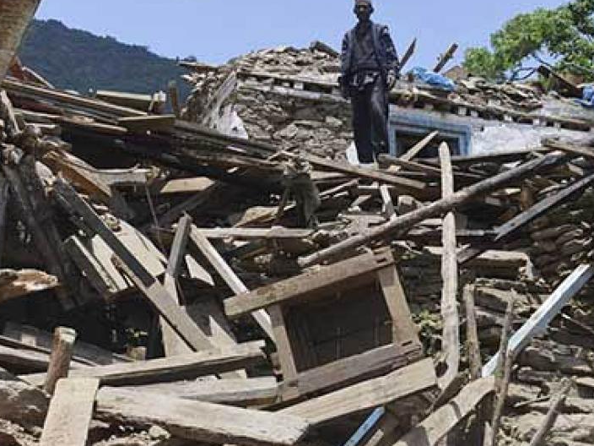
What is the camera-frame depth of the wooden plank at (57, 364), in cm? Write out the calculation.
Edges: (65, 327), (52, 393)
Actual size parallel to the image plane ≈ 36.9 cm
Apparent size = √((65 - 52)² + (393 - 327)²) = 67 px
Focal length ≈ 1020 px
Distance = focal length × actual size / apparent size = 1020 × 36.9 / 67 = 561.8 cm
